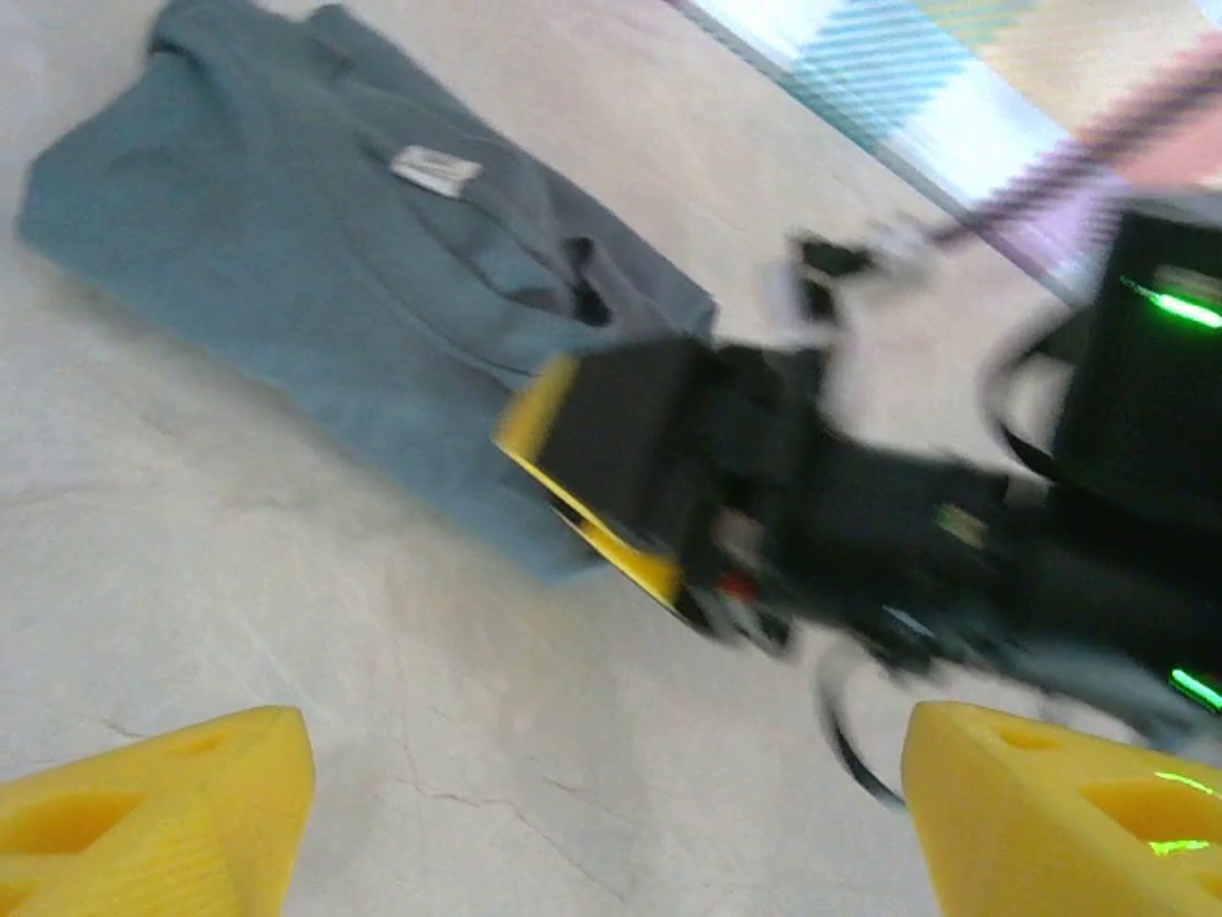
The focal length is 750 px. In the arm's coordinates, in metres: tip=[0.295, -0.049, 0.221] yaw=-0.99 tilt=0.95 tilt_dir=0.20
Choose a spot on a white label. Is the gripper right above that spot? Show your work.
White label: at (434, 170)
Going straight down, the gripper lands at: (338, 768)
Error right in the picture ≈ -0.003 m
Error up in the picture ≈ 0.199 m
Picture right, in the arm's axes = (cos(yaw), sin(yaw)) = (cos(-0.99), sin(-0.99)) = (0.549, -0.836)
Picture up, in the arm's axes = (-sin(yaw), cos(yaw)) = (0.836, 0.549)
Move = error right × picture right + error up × picture up = -0.003 × (0.549, -0.836) + 0.199 × (0.836, 0.549) = (0.165, 0.112) m
Goal = tip + move = (0.295, -0.049) + (0.165, 0.112) = (0.460, 0.063) m
Length of the move = √(0.165² + 0.112²) = 0.199 m
Lined up (within 0.02 m)? 0.199 ≥ 0.02, so no
